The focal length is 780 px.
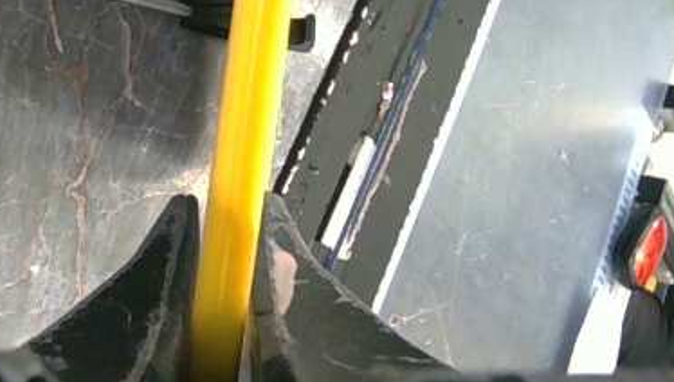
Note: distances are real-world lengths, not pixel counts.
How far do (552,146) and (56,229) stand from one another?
475mm

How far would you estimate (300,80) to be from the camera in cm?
40.8

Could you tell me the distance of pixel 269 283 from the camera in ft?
0.332

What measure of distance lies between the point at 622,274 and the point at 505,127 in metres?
0.312

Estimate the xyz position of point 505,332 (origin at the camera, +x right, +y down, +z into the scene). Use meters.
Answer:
(0.131, 0.111, 0.659)

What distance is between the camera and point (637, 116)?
0.837 metres

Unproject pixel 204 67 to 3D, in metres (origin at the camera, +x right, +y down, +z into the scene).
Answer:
(-0.062, -0.057, 0.352)

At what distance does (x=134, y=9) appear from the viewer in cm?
31.5

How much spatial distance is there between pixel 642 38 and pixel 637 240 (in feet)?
0.662

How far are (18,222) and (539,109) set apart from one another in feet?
1.511

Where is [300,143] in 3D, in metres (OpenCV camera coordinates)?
(-0.021, -0.026, 0.419)

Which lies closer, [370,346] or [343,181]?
[370,346]

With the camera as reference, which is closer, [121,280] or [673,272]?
[121,280]

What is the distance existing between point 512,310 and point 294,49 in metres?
0.372

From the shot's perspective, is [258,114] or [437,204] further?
[437,204]

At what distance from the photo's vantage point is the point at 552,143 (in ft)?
2.221

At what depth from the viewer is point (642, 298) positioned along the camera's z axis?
93.4 cm

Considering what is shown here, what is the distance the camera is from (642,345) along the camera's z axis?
0.962 m

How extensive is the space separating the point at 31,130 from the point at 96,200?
0.045 m

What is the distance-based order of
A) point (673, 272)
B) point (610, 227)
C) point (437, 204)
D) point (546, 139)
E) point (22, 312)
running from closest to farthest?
point (22, 312) → point (437, 204) → point (546, 139) → point (610, 227) → point (673, 272)

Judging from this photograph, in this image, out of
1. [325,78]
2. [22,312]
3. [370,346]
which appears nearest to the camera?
[370,346]

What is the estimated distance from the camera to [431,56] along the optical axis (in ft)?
1.651

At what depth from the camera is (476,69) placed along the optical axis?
55.5 centimetres
